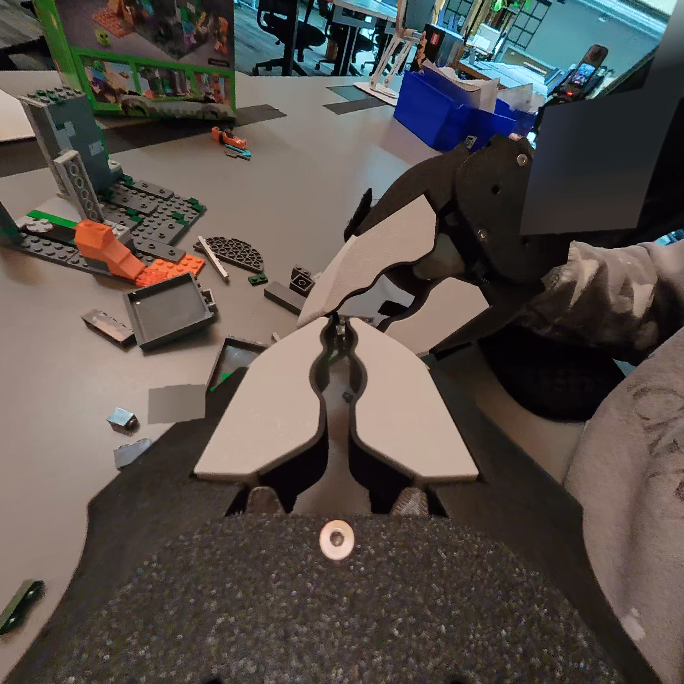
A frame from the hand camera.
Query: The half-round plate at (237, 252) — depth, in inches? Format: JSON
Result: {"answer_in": 10.8}
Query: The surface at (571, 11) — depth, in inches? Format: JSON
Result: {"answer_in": 162.5}
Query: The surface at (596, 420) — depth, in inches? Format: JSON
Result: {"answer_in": 9.4}
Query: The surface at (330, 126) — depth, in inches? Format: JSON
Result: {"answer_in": 23.2}
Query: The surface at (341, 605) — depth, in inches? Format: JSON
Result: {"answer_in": 1.7}
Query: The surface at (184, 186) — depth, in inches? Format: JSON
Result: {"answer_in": 12.4}
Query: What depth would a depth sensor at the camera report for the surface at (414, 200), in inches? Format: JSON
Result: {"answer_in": 5.7}
